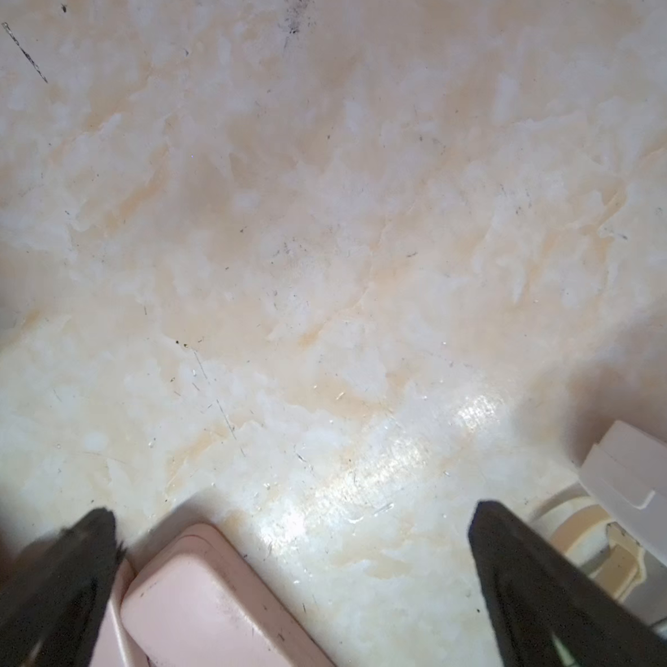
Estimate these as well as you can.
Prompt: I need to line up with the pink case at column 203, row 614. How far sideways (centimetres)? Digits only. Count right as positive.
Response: -5.3

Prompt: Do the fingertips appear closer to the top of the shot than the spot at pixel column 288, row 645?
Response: yes

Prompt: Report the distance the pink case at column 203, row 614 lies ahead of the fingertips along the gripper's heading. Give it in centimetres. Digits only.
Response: 6.6

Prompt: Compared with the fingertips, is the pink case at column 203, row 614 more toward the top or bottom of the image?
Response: bottom

